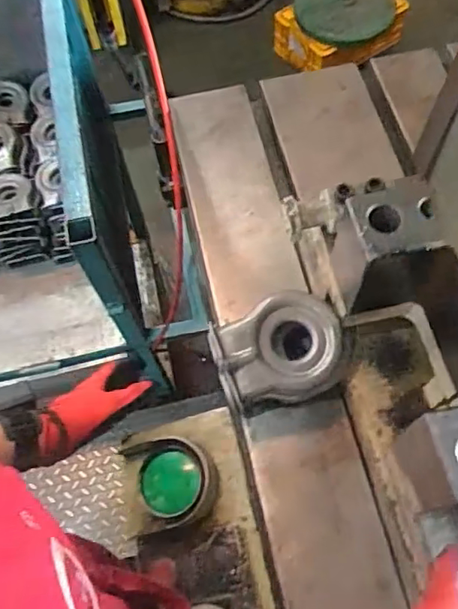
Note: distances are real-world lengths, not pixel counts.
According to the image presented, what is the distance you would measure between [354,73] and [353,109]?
0.046 meters

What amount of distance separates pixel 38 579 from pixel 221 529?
0.312 meters

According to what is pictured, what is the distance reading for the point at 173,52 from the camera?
224.7cm

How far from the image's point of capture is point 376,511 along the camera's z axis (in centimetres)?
55.4

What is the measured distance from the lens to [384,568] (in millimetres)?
543

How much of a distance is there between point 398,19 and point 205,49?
2.465 ft

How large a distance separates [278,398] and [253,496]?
103mm

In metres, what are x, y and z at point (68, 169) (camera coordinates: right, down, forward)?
(-0.300, -0.254, 1.049)

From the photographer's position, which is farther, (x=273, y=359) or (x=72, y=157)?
(x=72, y=157)

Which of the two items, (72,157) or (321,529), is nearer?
(321,529)

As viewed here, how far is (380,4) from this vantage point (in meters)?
2.042

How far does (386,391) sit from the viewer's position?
0.572m

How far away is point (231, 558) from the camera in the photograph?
0.561 m

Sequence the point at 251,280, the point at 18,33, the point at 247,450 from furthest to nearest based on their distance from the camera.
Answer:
the point at 18,33
the point at 251,280
the point at 247,450

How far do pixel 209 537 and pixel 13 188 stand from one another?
744 millimetres

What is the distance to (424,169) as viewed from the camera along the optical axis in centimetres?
29.4

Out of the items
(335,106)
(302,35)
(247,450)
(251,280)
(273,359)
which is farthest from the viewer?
(302,35)

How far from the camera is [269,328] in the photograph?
539 mm

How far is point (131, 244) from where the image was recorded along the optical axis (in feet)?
5.394

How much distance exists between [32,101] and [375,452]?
96.8 centimetres

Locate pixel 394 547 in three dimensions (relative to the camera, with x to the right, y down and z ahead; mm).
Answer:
(153, 225, 518)

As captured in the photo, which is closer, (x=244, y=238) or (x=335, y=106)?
(x=244, y=238)

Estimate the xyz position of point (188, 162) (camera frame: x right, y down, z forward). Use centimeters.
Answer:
(-5.3, -19.0, 74.6)
